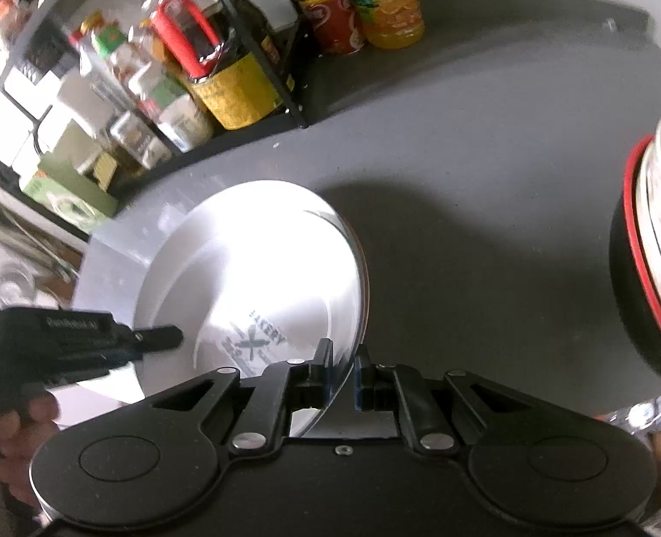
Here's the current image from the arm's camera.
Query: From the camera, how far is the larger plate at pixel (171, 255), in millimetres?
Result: 219 millimetres
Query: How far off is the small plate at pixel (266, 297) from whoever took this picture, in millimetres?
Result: 205 millimetres
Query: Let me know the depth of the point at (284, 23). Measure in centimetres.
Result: 35.9 centimetres
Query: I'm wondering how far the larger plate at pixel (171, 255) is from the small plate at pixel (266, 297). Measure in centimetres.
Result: 8.4 centimetres
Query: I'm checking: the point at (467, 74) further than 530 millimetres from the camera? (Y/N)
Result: N
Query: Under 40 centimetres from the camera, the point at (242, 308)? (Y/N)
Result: Y
